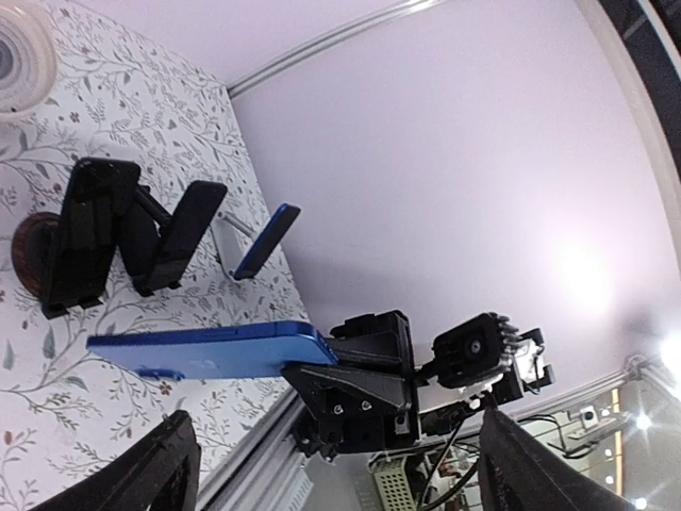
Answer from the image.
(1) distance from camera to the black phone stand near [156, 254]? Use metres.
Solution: 0.361 m
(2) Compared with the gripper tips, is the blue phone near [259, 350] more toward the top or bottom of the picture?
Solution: Top
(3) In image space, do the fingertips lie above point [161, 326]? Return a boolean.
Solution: False
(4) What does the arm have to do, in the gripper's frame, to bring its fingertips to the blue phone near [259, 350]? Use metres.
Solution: 0.038 m left, 0.027 m down, 0.066 m forward
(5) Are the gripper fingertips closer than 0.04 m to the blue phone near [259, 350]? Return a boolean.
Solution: False
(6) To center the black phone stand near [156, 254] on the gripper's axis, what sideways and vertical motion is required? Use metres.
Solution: 0.197 m left, 0.073 m down
